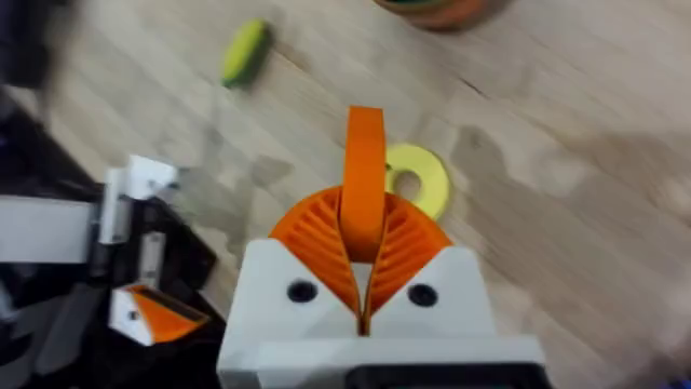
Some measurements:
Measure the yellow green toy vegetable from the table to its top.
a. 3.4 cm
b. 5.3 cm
a
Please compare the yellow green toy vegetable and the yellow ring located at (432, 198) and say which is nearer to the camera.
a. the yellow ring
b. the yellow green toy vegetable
a
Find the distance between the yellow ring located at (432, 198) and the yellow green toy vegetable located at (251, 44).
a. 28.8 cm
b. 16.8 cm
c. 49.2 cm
a
